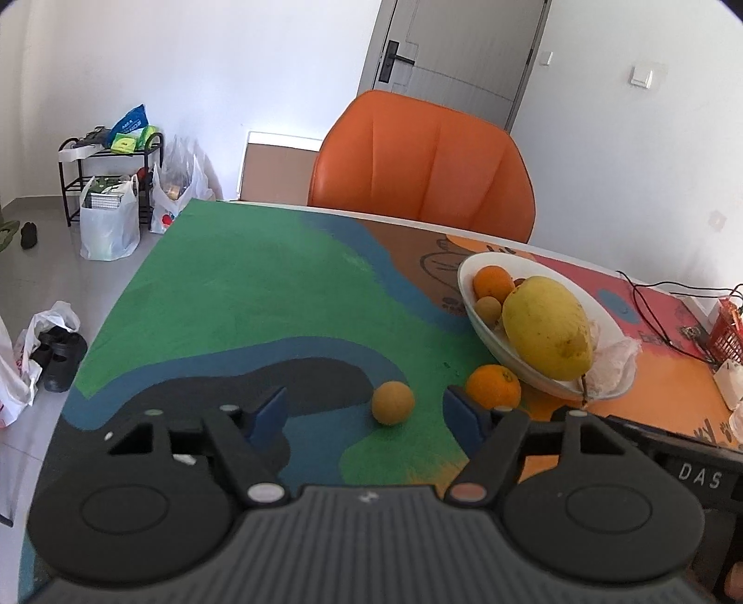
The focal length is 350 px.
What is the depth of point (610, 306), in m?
0.438
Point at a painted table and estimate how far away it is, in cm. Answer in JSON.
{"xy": [242, 288], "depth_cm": 27.7}
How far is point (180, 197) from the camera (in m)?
1.425
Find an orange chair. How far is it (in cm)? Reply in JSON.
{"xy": [423, 158], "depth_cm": 66.7}
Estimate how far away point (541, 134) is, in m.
1.402
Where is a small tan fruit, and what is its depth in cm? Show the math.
Location: (393, 402)
Edges: (393, 380), (393, 426)
Size in pixels = 426 - 380 = 46 px
Physical size ≈ 2.8 cm
Distance = focal length × physical size / size in pixels = 350 × 2.8 / 46 = 21.3 cm
